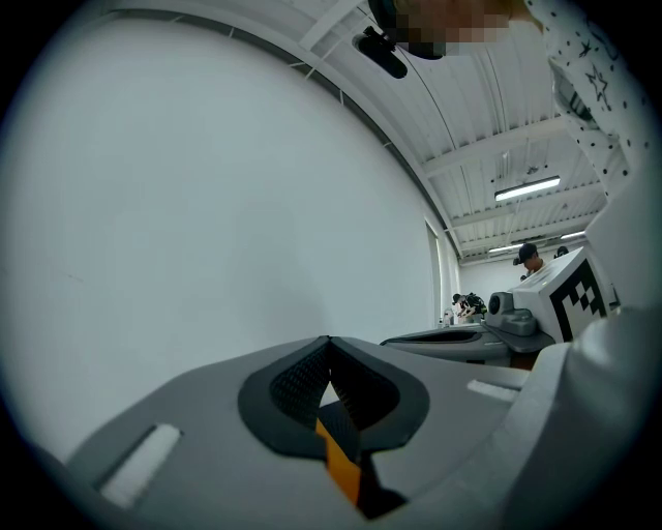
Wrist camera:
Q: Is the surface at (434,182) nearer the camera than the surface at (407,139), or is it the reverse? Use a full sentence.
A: Comparing how far the surface at (434,182) and the surface at (407,139) are from the camera, the nearer is the surface at (407,139).
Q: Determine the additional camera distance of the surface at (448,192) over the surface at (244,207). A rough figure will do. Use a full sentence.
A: Depth-wise, the surface at (448,192) exceeds the surface at (244,207) by 1.7 meters.
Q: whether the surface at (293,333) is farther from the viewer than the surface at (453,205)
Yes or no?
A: no
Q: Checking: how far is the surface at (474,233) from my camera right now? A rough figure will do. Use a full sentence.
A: Measured from the camera, the surface at (474,233) is 3.4 meters away.
